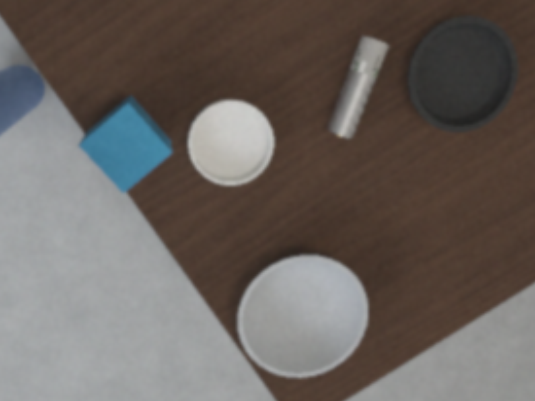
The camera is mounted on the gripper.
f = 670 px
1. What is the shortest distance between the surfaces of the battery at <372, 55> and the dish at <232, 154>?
1.5 inches
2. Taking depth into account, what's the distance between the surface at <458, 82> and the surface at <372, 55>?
2.8 inches
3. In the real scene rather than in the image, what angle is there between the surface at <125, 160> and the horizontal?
0 deg
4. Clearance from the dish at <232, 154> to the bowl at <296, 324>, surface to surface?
2.3 inches
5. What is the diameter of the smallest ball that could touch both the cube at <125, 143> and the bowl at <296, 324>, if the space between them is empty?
4.1 inches
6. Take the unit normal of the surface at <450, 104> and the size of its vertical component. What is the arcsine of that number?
90 deg
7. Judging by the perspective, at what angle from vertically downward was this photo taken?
18 deg
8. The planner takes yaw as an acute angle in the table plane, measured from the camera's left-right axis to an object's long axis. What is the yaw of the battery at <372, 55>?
70 deg
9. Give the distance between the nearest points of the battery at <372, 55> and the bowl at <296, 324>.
3.2 inches
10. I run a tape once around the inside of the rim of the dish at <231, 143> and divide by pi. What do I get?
2.0 inches
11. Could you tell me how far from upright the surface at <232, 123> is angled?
90 deg
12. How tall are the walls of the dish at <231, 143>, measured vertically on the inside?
0.5 inches
